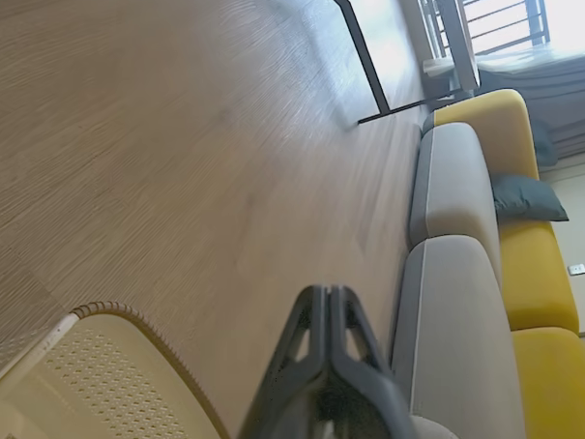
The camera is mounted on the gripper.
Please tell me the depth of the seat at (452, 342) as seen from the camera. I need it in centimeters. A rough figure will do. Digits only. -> 137
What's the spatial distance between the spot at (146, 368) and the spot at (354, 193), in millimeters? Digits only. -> 1142
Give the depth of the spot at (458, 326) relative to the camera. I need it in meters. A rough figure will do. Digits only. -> 1.41
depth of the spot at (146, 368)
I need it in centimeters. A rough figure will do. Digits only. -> 50
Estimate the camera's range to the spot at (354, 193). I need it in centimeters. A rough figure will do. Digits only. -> 156
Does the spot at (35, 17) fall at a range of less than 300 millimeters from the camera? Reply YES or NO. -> NO
